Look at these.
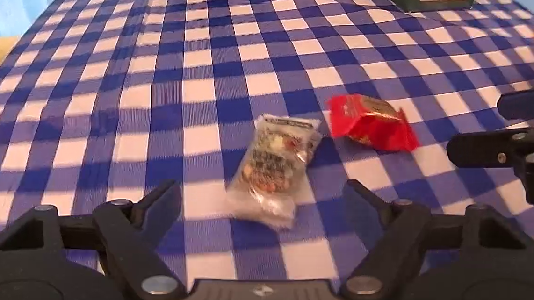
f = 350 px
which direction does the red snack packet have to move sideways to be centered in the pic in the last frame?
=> left
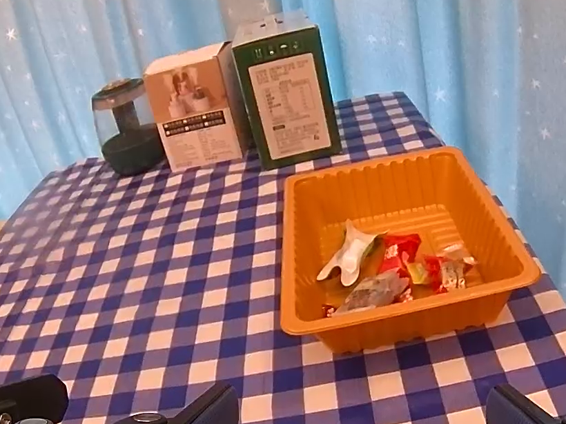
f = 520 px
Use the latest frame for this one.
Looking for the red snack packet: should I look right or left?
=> right
